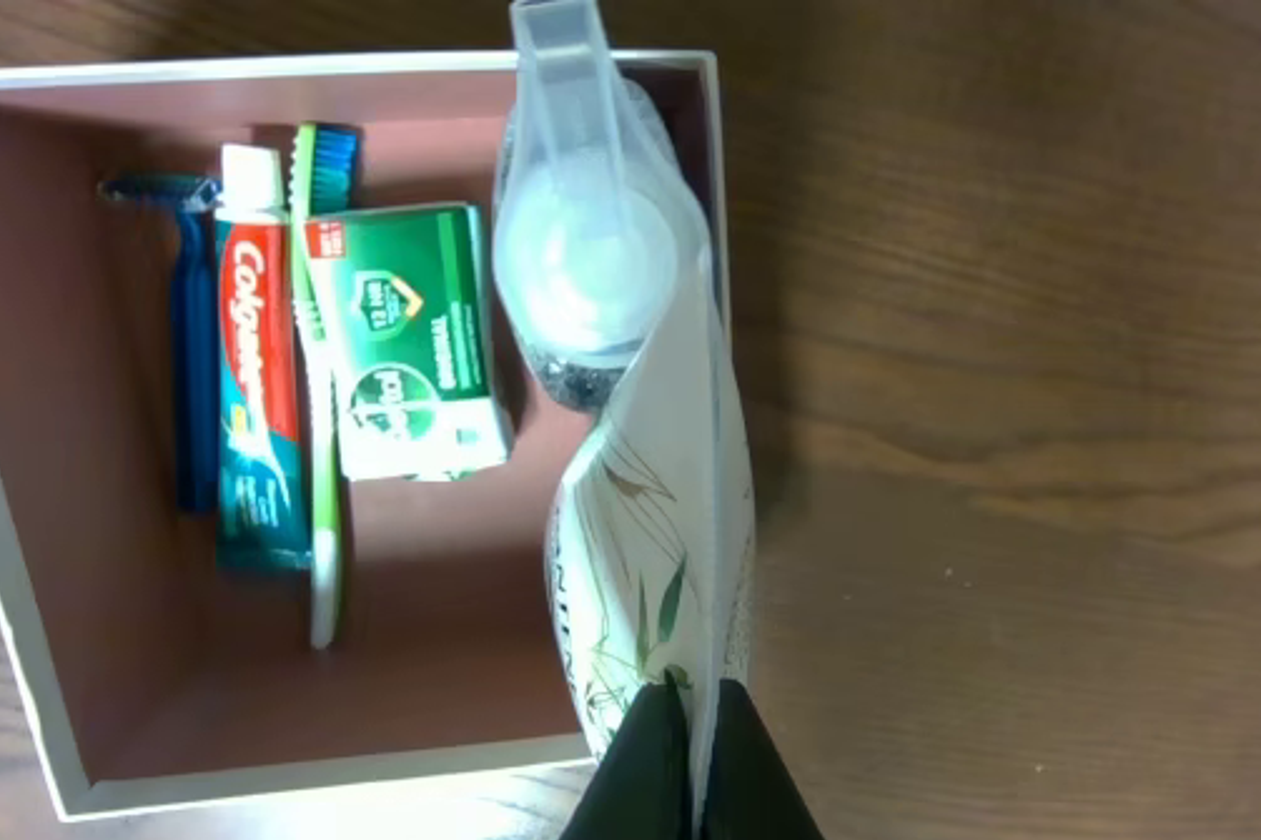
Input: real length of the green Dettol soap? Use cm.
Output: 8.9 cm
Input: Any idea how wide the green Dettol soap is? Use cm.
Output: 5.1 cm
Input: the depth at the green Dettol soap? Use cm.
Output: 25.7 cm
